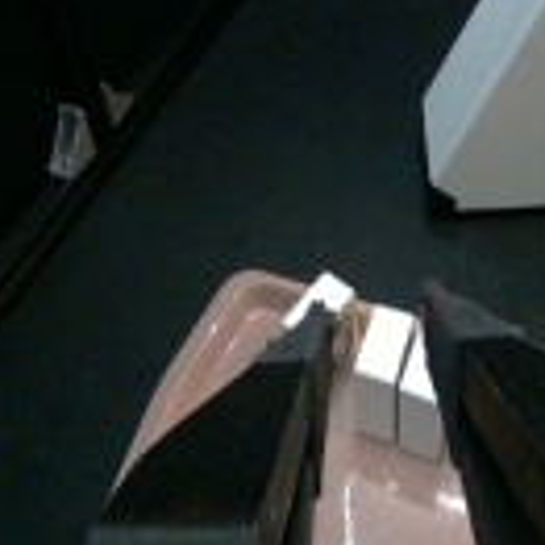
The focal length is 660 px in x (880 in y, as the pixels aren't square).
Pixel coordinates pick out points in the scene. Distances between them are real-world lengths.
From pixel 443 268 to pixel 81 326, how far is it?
24.0 centimetres

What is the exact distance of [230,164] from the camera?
20.39 inches

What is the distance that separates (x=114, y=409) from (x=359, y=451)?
0.487ft

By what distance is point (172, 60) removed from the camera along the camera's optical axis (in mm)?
576

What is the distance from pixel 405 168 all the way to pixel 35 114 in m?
0.267

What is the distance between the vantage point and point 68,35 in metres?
0.479

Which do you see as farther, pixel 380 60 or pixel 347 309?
pixel 380 60

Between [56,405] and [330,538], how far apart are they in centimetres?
18.1

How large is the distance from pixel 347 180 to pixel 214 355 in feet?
0.496

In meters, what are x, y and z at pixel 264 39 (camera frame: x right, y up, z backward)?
(-0.007, 0.164, -0.610)

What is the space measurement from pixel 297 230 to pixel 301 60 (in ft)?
0.551

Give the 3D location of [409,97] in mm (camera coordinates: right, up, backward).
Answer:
(115, 111, -536)

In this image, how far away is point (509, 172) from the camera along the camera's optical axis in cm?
43.5

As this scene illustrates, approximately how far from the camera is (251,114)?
0.550 metres

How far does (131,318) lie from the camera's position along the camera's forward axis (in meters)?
0.446

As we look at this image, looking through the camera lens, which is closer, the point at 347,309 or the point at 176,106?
the point at 347,309

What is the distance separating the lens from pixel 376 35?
594mm

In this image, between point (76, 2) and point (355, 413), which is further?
point (76, 2)

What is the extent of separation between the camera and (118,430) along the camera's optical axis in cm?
40.1

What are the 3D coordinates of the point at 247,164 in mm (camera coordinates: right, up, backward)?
(-18, 64, -515)

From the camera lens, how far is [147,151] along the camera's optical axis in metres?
0.539
